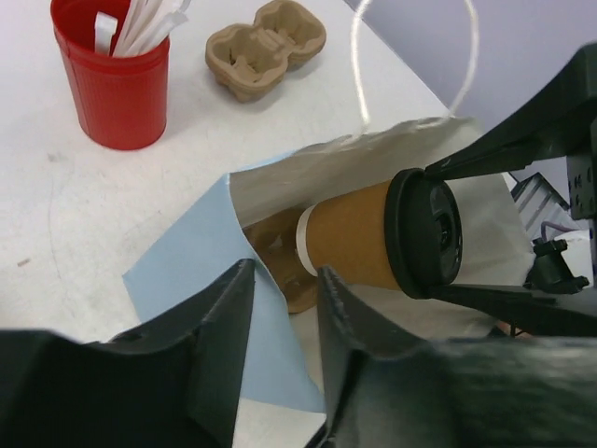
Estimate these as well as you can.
How much greater is the camera distance to point column 560, row 193 than to point column 71, row 238 (centimeters)?
Answer: 31.1 cm
am i right that point column 459, row 156 is further from camera than point column 364, row 336
(yes/no)
Answer: yes
What's the distance to point column 144, row 167 from the camera position (centimeters)?
Answer: 46.3 cm
Checking: how far is point column 555, row 322 from my camera right now (centimeters)?
Answer: 15.3 cm
